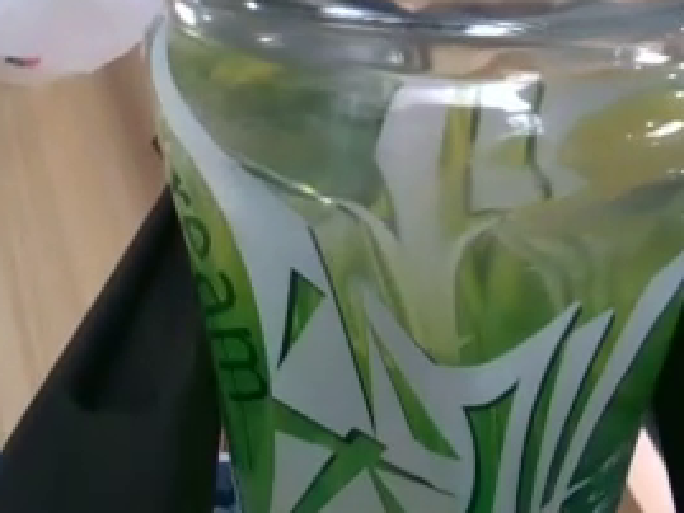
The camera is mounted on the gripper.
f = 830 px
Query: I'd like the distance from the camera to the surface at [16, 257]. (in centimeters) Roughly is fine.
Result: The camera is 31 centimeters from the surface at [16, 257].
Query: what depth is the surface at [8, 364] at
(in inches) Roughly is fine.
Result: 11 inches or so.
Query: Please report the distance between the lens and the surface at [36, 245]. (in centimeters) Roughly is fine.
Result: Depth: 33 centimeters.
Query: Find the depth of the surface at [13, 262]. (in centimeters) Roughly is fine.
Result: About 31 centimeters from the camera.
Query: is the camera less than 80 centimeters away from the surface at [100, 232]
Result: yes
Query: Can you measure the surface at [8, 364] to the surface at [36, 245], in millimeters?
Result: About 66 millimeters.
